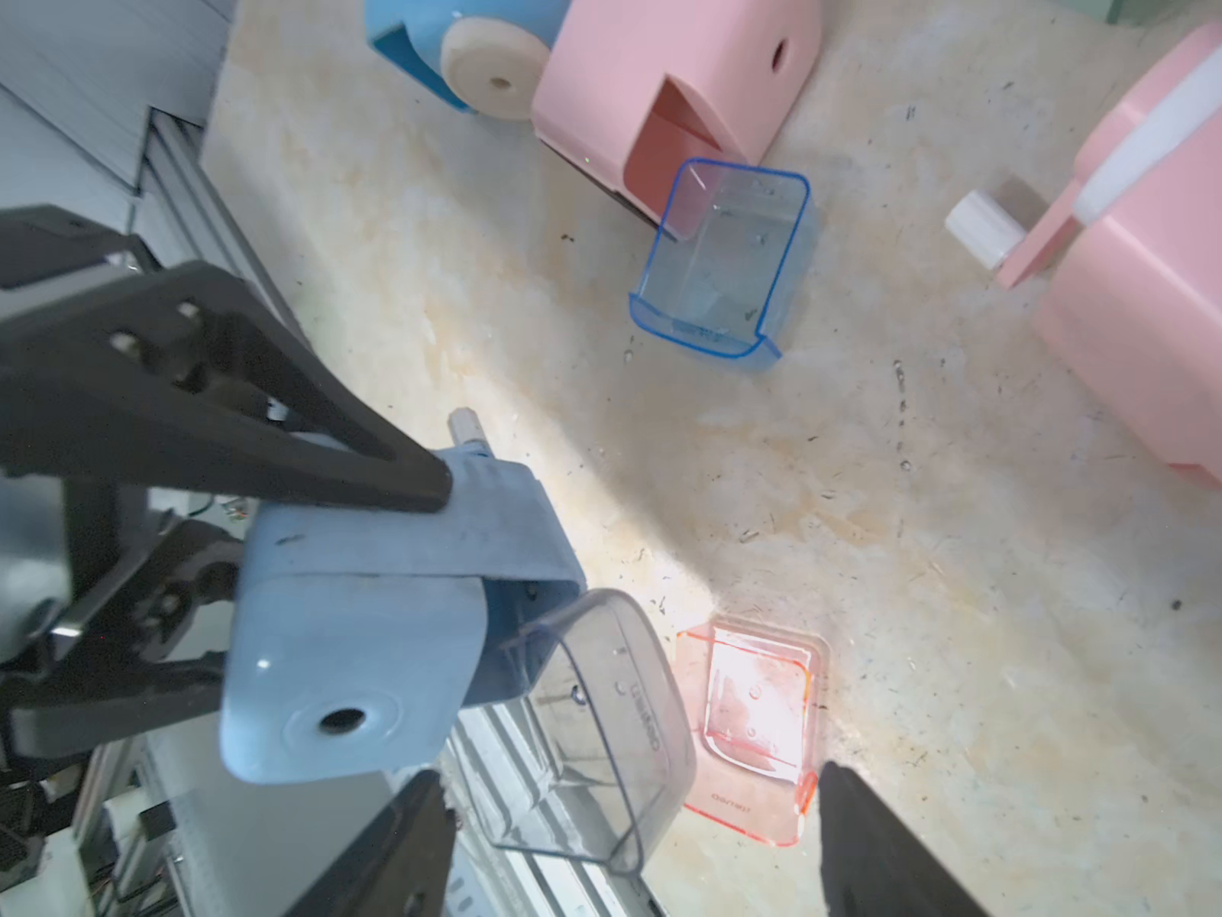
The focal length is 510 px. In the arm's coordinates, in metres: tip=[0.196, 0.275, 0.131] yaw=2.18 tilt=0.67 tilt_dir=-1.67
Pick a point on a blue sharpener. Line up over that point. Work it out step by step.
Blue sharpener: at (357, 636)
Where the gripper would land: (801, 618)
Gap right in the picture ≈ -0.049 m
Gap up in the picture ≈ 0.024 m (as if seen from straight overhead; perspective puts the point's pixel below the landing spot)
Picture right, in the arm's axes = (cos(yaw), sin(yaw)) = (cos(2.18), sin(2.18)) = (-0.572, 0.820)
Picture up, in the arm's axes = (-sin(yaw), cos(yaw)) = (-0.820, -0.572)
Move = gap right × picture right + gap up × picture up = -0.049 × (-0.572, 0.820) + 0.024 × (-0.820, -0.572) = (0.008, -0.054) m
Target = tip + move = (0.196, 0.275) + (0.008, -0.054) = (0.204, 0.221) m
Distance to move = √(0.008² + (-0.054)²) = 0.055 m
Lined up to begin with (within 0.02 m)? 0.055 ≥ 0.02, so no
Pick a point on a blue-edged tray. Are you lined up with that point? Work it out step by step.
Blue-edged tray: at (722, 263)
Where the gripper would land: (801, 618)
Gap right in the picture ≈ -0.031 m
Gap up in the picture ≈ 0.127 m
Picture right, in the arm's axes = (cos(yaw), sin(yaw)) = (cos(2.18), sin(2.18)) = (-0.572, 0.820)
Picture up, in the arm's axes = (-sin(yaw), cos(yaw)) = (-0.820, -0.572)
Move = gap right × picture right + gap up × picture up = -0.031 × (-0.572, 0.820) + 0.127 × (-0.820, -0.572) = (-0.086, -0.098) m
Target = tip + move = (0.196, 0.275) + (-0.086, -0.098) = (0.110, 0.177) m
Distance to move = √((-0.086)² + (-0.098)²) = 0.130 m
Lined up (within 0.02 m)? 0.130 ≥ 0.02, so no
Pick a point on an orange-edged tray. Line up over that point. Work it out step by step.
Orange-edged tray: at (754, 714)
Where the gripper would land: (801, 618)
Gap right in the picture ≈ -0.017 m
Gap up in the picture ≈ -0.039 m
Picture right, in the arm's axes = (cos(yaw), sin(yaw)) = (cos(2.18), sin(2.18)) = (-0.572, 0.820)
Picture up, in the arm's axes = (-sin(yaw), cos(yaw)) = (-0.820, -0.572)
Move = gap right × picture right + gap up × picture up = -0.017 × (-0.572, 0.820) + (-0.039) × (-0.820, -0.572) = (0.042, 0.008) m
Target = tip + move = (0.196, 0.275) + (0.042, 0.008) = (0.238, 0.283) m
Distance to move = √(0.042² + 0.008²) = 0.043 m
Lined up to begin with (within 0.02 m)? 0.043 ≥ 0.02, so no
